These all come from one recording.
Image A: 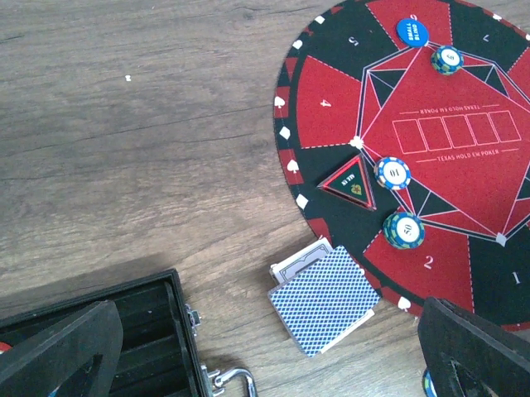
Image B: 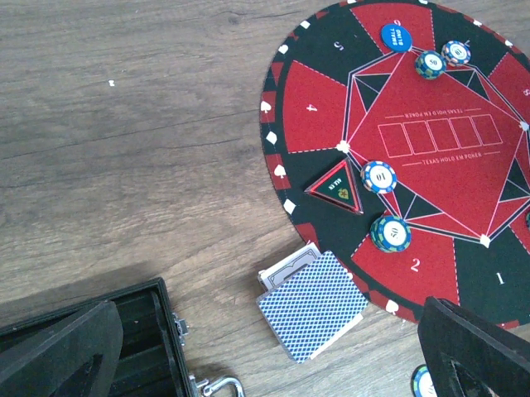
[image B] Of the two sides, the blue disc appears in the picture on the right.
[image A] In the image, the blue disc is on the right.
